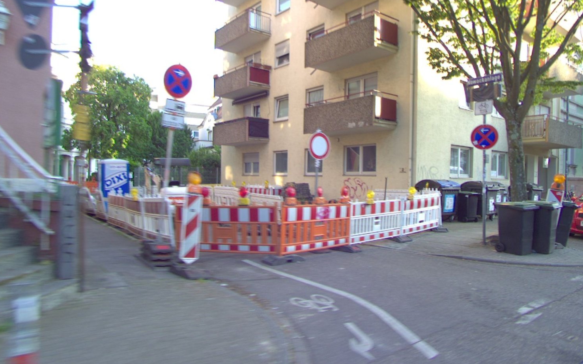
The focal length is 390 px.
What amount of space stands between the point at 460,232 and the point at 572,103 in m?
19.4

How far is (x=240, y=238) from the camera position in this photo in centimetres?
986

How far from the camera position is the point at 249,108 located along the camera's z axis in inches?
899

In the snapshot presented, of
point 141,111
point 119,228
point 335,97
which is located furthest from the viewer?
point 141,111

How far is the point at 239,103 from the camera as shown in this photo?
2344cm

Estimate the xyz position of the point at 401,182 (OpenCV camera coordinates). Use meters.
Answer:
(4.07, 0.01, 14.87)

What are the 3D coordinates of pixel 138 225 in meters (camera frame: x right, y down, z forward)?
(-3.97, 1.09, 9.94)

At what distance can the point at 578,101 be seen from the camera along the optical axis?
84.4 ft

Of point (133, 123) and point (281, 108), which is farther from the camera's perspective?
point (133, 123)

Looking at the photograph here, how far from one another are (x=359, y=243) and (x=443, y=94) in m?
8.28

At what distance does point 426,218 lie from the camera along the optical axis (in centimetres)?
1127

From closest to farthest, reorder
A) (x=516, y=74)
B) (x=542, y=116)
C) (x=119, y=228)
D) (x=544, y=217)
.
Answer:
1. (x=544, y=217)
2. (x=516, y=74)
3. (x=119, y=228)
4. (x=542, y=116)

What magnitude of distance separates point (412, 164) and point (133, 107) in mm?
40055

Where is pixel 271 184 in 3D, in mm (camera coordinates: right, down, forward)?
(-1000, 127, 19638)

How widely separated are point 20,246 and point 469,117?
1652 cm

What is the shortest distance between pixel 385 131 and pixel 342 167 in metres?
2.57

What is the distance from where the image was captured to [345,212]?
28.4ft

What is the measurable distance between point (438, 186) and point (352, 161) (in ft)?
17.5

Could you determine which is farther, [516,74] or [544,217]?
[516,74]

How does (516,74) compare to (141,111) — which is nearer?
(516,74)

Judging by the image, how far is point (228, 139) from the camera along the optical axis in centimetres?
2152

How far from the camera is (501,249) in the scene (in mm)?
8820

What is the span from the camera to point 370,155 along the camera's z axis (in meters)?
18.2
